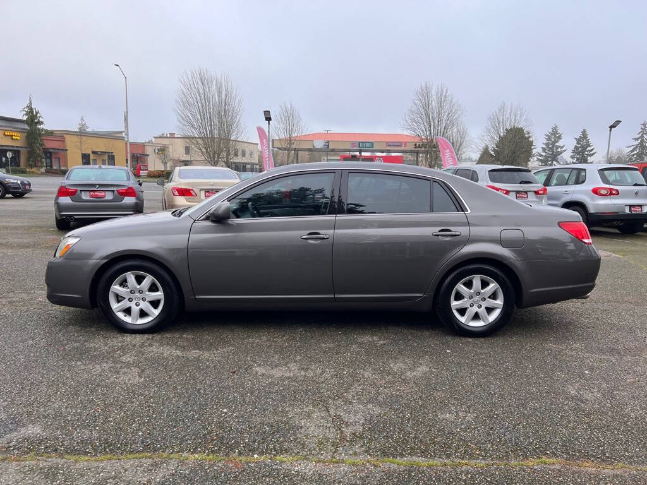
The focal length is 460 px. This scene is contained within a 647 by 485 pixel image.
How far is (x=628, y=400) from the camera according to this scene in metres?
2.99

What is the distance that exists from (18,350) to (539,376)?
4.02m

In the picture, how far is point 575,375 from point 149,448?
2.92 meters

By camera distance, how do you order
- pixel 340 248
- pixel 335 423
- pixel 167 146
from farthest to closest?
pixel 167 146
pixel 340 248
pixel 335 423

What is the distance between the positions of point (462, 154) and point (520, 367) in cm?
4248

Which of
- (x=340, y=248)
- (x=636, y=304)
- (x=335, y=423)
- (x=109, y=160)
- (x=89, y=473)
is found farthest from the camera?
(x=109, y=160)

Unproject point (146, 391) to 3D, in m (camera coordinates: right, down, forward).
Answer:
(-1.17, 0.99, 3.04)

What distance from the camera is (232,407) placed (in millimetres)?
2863

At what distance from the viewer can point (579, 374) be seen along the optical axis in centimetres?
338

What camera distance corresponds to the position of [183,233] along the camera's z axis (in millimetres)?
3994

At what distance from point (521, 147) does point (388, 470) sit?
36.6 metres

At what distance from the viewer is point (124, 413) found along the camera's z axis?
109 inches

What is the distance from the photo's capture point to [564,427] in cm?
269

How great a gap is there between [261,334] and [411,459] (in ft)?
6.59

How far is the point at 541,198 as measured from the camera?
9883 millimetres

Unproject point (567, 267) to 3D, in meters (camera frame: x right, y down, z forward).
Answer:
(2.15, 0.22, 4.04)

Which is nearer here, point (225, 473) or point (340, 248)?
point (225, 473)

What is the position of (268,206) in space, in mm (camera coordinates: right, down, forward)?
(-486, -317, 4086)

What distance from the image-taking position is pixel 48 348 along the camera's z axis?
3703mm

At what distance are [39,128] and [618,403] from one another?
6234 cm

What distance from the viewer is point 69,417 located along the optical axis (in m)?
2.72

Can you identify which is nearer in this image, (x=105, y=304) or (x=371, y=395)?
(x=371, y=395)
